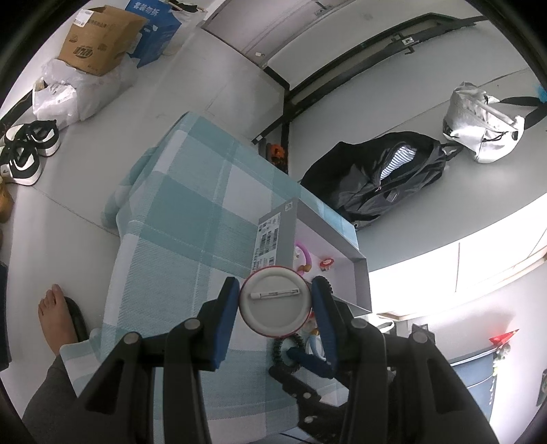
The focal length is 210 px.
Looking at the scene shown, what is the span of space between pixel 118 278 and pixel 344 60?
2.23 m

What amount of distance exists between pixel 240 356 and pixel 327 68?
2.18m

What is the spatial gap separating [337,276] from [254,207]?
18.5cm

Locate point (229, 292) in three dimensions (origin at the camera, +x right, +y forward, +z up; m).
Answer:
(-0.022, 0.100, -0.030)

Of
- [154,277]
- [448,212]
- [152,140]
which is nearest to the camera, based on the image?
[154,277]

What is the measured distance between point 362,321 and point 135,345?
0.09m

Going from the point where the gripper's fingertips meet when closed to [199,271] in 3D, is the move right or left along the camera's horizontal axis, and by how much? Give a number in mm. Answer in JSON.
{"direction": "left", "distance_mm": 67}

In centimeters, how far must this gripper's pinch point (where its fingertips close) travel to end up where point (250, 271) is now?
9.6

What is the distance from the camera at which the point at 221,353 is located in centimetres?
7.2

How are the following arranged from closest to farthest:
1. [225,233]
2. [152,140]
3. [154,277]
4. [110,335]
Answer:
[110,335] < [154,277] < [225,233] < [152,140]

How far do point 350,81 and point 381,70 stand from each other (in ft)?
0.77

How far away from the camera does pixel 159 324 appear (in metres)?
0.13

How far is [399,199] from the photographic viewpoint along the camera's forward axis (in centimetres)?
48.9

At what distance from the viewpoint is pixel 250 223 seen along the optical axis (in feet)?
0.82

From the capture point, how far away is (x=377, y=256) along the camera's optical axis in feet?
1.80

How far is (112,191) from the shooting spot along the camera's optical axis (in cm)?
47.9

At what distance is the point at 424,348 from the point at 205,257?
0.591ft

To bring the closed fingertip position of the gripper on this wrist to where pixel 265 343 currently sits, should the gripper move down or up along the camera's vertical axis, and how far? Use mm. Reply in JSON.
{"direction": "down", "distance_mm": 80}

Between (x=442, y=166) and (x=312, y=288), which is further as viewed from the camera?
(x=442, y=166)

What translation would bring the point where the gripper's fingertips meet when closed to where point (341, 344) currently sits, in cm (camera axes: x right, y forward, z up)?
(2.5, -6.2, -0.7)

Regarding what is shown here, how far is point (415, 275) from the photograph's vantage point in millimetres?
574

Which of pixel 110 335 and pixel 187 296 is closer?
pixel 110 335

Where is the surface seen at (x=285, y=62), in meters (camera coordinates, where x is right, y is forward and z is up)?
(0.116, 1.685, 1.798)

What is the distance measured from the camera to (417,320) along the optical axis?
1.43 metres

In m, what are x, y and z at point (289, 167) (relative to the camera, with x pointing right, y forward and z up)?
(0.086, 1.143, 0.367)

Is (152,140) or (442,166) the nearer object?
(442,166)

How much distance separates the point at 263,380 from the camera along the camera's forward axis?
0.17 metres
